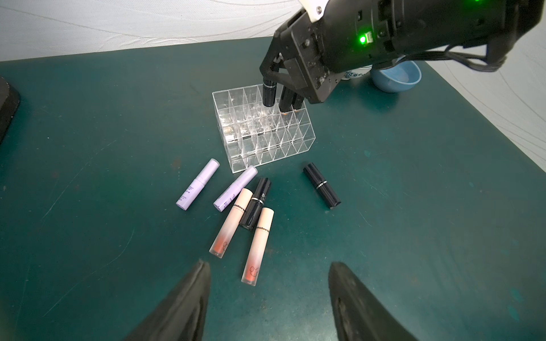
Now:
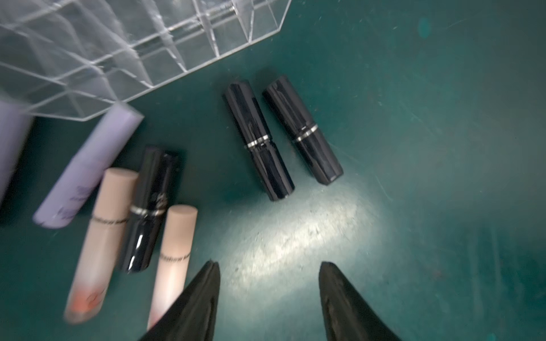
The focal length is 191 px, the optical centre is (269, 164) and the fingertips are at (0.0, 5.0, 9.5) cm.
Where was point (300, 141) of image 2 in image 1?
[319, 187]
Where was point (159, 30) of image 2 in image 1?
[267, 146]
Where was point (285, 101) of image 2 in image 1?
[313, 171]
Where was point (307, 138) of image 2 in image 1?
[322, 185]
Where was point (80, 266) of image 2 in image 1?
[223, 226]
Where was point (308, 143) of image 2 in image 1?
[323, 188]
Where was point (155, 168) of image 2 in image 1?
[262, 184]
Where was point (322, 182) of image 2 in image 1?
[330, 205]
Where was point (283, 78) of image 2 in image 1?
[312, 163]
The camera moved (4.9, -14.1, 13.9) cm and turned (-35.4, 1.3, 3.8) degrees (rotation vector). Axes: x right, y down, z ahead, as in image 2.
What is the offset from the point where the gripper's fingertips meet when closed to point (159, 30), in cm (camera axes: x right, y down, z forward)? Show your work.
In image 1: (267, 146)
Lens distortion: small
Corrected for the turn = (267, 146) rotated by (35.4, -1.3, -3.8) degrees = (255, 0)
Disparity in x = 255 - 159 = 96 px
Pixels from centre = 255 - 269 = -14 px
Depth = (focal length × move right - pixels from centre × move ahead) / disparity = (191 × 4.9 - (-14) × 13.9) / 96 = (935.9 - (-194.6)) / 96 = 1130.5 / 96 = 11.8 cm
Right of the camera ≈ -6.8 cm
Down from the camera ≈ -7.8 cm
Offset = (right, down, depth) - fingertips = (-6.8, -7.8, 11.8) - (0.0, 5.0, 9.5) = (-6.8, -12.8, 2.3) cm
Between the fingers? no
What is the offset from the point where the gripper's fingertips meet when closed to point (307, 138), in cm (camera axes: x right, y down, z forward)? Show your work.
In image 1: (322, 185)
Lens distortion: small, but non-square pixels can throw off triangulation
Depth ≈ 12.7 cm
Right of the camera = (x - centre x) × depth / focal length = (307 - 269) × 12.7 / 191 = 2.5 cm
Down from the camera = (y - centre y) × depth / focal length = (138 - 164) × 12.7 / 191 = -1.7 cm
Offset = (right, down, depth) - fingertips = (2.5, -1.7, 12.7) - (0.0, 5.0, 9.5) = (2.5, -6.7, 3.2) cm
Between the fingers? no
